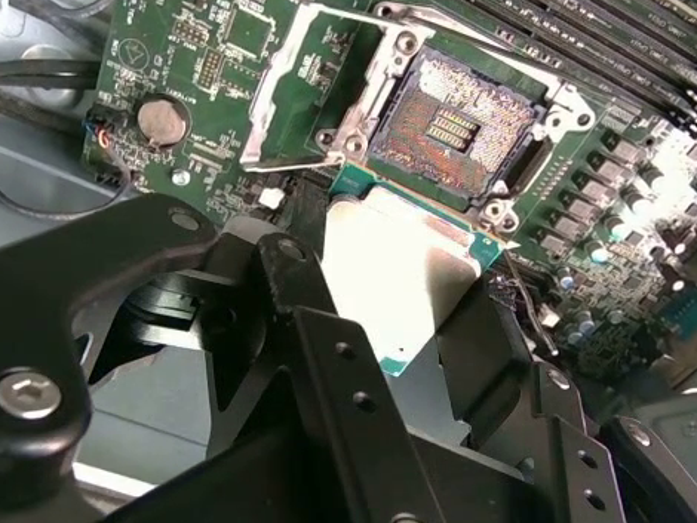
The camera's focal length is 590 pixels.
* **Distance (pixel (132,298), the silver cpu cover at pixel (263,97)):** 0.164 metres
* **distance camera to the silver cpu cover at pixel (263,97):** 0.249 metres
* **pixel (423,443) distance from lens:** 0.090 metres
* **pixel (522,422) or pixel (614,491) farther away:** Pixel (522,422)
